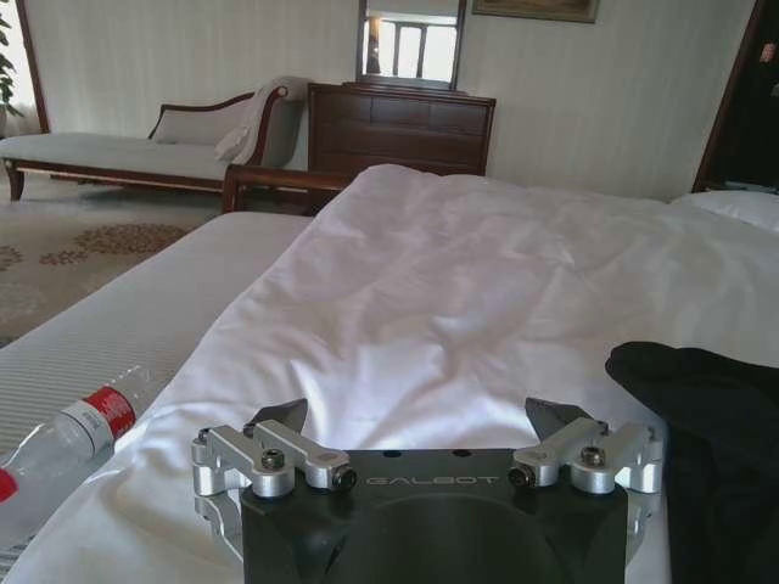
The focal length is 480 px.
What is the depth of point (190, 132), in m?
3.409
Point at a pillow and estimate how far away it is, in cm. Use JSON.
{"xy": [752, 207], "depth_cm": 136.4}
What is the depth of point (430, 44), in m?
3.199
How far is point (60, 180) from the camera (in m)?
3.671
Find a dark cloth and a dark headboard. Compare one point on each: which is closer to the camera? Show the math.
Dark cloth: pixel (715, 400), depth ≈ 35.5 cm
Dark headboard: pixel (363, 127), depth ≈ 301.7 cm
Compare the depths: 35.5 < 301.7
Closer: dark cloth
